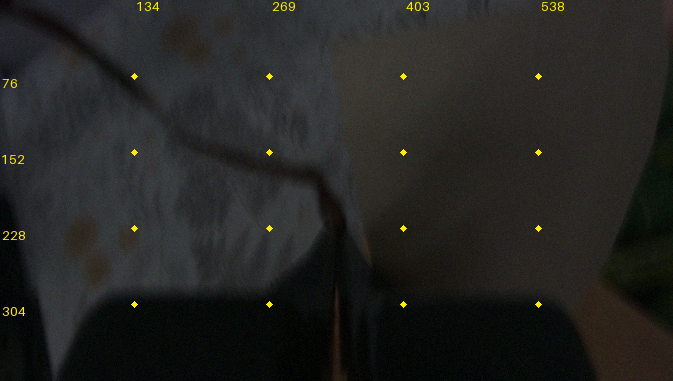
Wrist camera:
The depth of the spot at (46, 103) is 14.9 in.
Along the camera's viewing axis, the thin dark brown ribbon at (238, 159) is 11.2 in out.
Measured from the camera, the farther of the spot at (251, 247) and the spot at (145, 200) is the spot at (145, 200).
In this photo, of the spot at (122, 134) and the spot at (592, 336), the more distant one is the spot at (122, 134).
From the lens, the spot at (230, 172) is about 11.1 in away.
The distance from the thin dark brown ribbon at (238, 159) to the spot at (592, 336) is 9.9 in.
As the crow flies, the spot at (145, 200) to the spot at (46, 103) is 8.1 in.
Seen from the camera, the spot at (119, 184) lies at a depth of 12.3 in.
